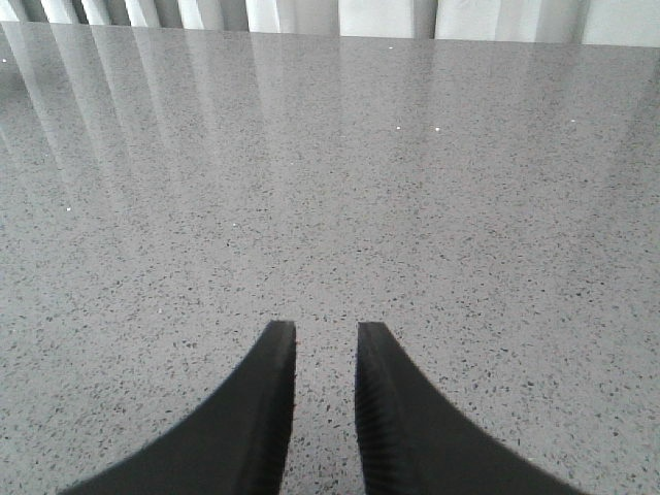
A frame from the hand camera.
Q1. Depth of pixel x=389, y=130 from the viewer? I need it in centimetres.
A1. 48.3 cm, roughly.

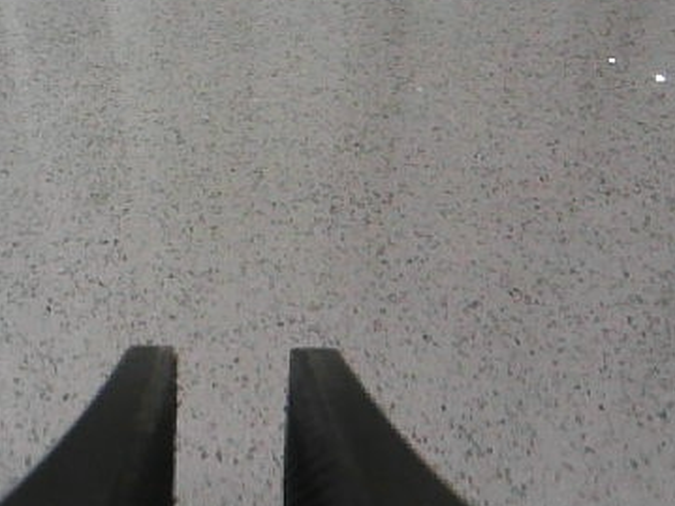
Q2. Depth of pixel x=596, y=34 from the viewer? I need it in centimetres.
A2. 54.2 cm, roughly.

